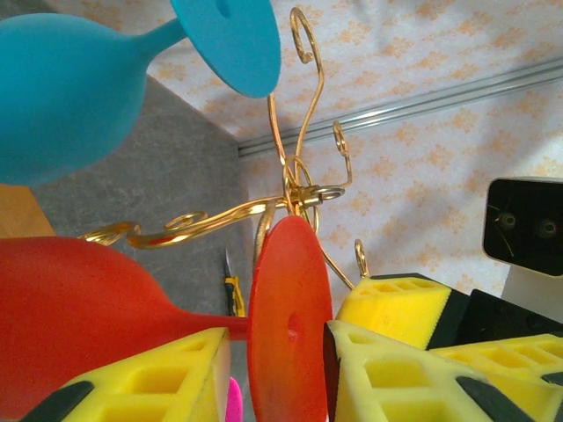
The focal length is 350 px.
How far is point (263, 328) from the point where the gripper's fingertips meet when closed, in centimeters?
0.6

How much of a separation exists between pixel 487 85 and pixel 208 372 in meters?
0.853

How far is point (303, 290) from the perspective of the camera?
0.124 m

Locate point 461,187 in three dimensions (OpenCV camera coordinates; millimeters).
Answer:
(393, -52, 734)

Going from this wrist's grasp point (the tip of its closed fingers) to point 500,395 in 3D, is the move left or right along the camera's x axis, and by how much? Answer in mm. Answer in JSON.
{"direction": "right", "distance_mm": 36}

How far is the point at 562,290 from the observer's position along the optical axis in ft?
0.524

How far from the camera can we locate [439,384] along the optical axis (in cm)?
6.0

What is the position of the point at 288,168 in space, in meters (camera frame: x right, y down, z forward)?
(0.007, -0.026, 0.210)

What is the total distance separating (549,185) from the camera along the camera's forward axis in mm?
149

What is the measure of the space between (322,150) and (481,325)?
727 millimetres

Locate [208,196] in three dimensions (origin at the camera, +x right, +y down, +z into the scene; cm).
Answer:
(-14.2, -3.2, 72.1)

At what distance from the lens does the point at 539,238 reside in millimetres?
155

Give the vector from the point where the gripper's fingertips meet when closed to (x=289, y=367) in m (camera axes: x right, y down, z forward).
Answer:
(0.003, 0.014, 0.015)

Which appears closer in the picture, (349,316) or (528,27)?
(349,316)

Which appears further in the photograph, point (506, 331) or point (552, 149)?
point (552, 149)

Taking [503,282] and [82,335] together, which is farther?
[503,282]

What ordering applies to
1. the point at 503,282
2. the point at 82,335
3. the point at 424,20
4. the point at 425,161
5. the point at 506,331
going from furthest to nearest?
the point at 425,161 > the point at 503,282 > the point at 424,20 > the point at 506,331 > the point at 82,335

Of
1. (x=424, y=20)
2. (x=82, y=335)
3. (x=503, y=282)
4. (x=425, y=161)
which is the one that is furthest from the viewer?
(x=425, y=161)

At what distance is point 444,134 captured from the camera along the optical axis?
0.761 meters

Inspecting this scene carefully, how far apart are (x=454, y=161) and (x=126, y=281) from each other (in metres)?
0.761

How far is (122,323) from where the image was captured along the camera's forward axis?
5.46 inches

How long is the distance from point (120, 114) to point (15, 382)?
124 mm

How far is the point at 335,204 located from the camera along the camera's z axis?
834 mm

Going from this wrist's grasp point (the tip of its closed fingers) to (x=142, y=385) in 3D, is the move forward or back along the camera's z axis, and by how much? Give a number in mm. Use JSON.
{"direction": "back", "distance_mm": 25}

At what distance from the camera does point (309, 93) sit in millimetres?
723

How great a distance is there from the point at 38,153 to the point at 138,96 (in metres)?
0.056
